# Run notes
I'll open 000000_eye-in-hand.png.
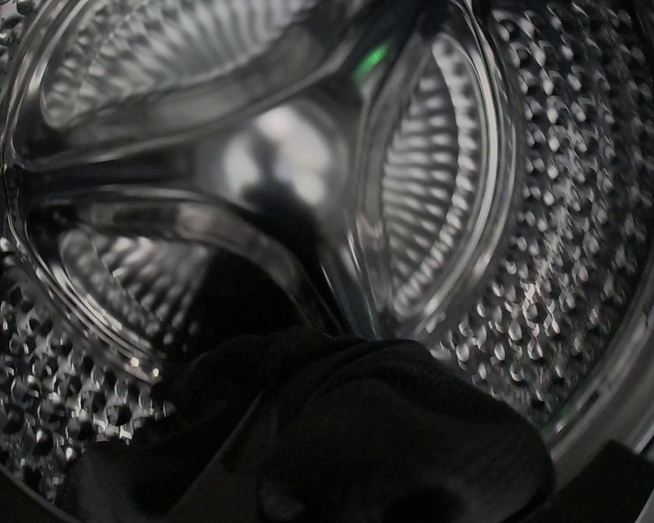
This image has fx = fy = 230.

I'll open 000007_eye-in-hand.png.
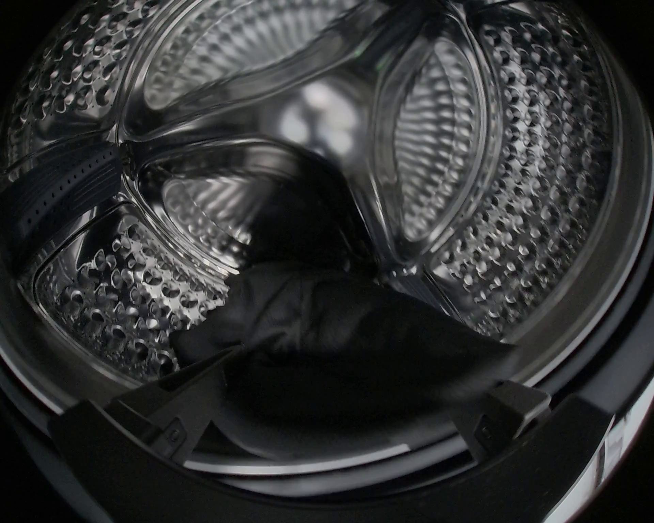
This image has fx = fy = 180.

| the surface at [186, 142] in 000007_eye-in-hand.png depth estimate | 0.127 m |
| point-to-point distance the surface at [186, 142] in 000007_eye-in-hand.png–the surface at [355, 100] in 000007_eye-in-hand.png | 0.166 m |
